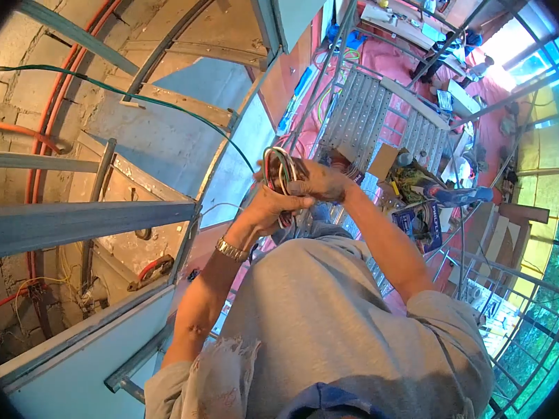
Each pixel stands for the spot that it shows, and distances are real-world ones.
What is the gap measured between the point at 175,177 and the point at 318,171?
1495 mm

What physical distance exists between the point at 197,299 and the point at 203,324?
0.059m

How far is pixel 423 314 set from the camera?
0.235 metres

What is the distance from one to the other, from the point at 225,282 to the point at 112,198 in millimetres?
578

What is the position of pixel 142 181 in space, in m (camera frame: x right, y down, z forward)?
(-0.435, -0.089, 0.576)

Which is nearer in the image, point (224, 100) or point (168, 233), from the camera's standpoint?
point (168, 233)

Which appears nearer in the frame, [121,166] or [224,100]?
[121,166]

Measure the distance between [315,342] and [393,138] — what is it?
489.1 cm

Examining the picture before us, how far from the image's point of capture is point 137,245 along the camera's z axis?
0.589m

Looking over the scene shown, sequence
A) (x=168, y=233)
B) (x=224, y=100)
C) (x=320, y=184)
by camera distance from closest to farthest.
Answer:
(x=320, y=184) → (x=168, y=233) → (x=224, y=100)

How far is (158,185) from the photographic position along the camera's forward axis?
0.566 m

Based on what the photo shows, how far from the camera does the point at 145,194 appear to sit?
58.3 cm

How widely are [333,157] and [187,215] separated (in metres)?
1.162

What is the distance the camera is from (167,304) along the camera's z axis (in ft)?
1.868

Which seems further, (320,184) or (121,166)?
(121,166)

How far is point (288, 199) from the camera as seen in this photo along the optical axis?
363mm

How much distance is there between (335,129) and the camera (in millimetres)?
1482

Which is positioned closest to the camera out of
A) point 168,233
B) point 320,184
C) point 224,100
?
point 320,184

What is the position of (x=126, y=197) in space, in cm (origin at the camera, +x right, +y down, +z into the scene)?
(-51.7, -4.1, 58.9)

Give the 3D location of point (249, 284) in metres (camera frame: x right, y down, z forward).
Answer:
(-0.054, 0.135, 0.367)

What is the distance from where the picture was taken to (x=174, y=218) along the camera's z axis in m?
0.454

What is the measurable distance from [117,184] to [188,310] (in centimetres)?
54.7

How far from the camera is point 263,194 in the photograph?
0.380 m
